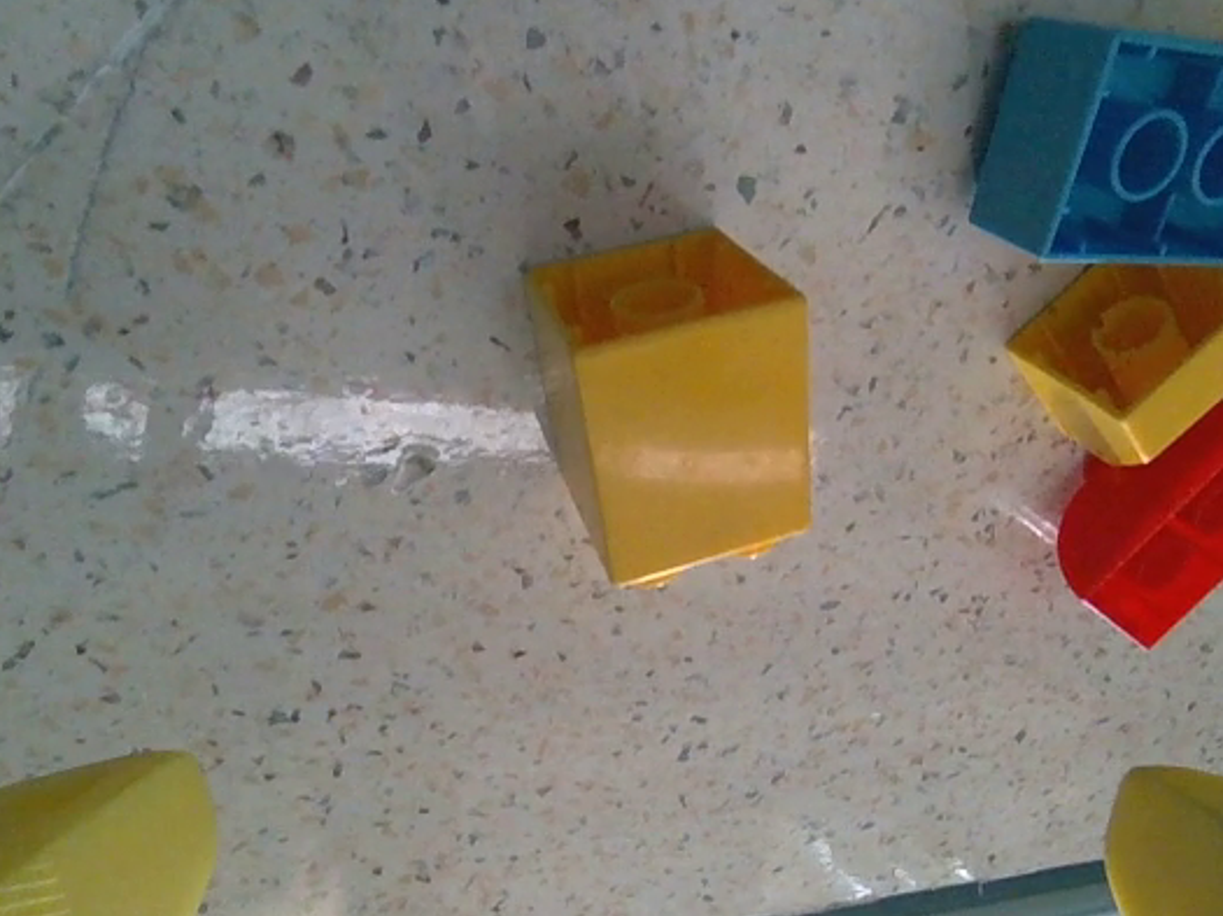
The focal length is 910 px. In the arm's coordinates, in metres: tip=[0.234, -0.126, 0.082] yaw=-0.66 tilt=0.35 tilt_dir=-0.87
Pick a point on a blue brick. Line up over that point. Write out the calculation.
Blue brick: at (1161, 150)
Spot straight below the gripper: (512, 468)
Gap right in the image: about 0.098 m
Gap up in the image: about 0.050 m
Image right, in the arm's axes = (cos(yaw), sin(yaw)) = (cos(-0.66), sin(-0.66)) = (0.790, -0.613)
Image up, in the arm's axes = (-sin(yaw), cos(yaw)) = (0.613, 0.790)
Move = gap right * image right + gap up * image up = 0.098 * (0.790, -0.613) + 0.050 * (0.613, 0.790) = (0.108, -0.021) m
Goal = tip + move = (0.234, -0.126) + (0.108, -0.021) = (0.342, -0.147) m
Distance to move = sqrt(0.108^2 + (-0.021)^2) = 0.110 m
Lined up before the move (within 0.02 m)? 0.110 >= 0.02, so no
